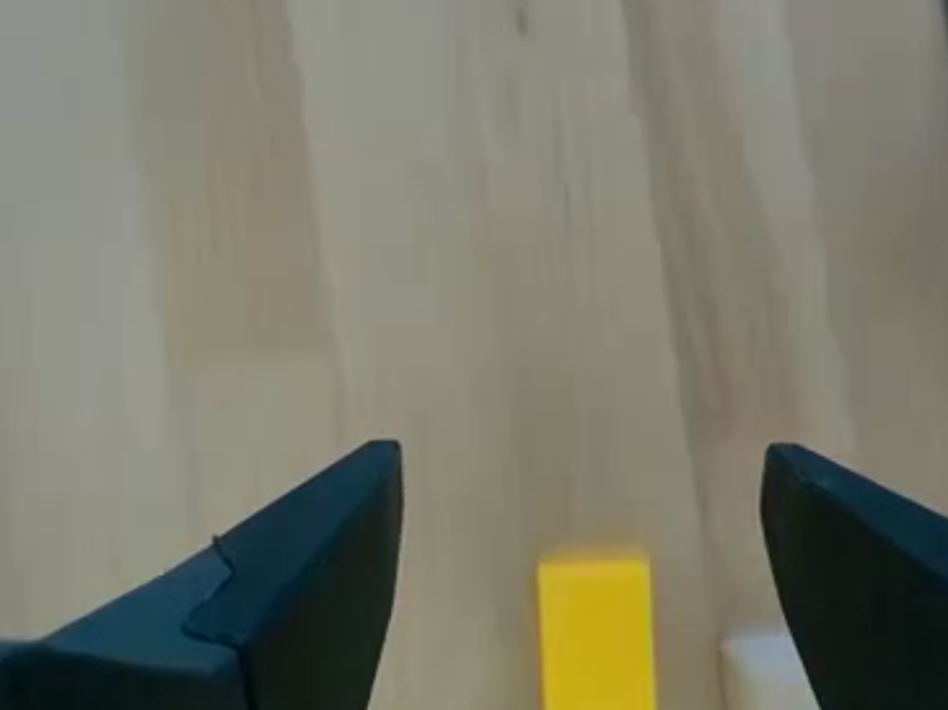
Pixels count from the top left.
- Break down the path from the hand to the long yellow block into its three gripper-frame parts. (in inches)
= right by 0.7, down by 4.5, forward by 3.8
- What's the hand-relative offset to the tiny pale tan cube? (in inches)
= right by 2.6, down by 4.9, forward by 4.1
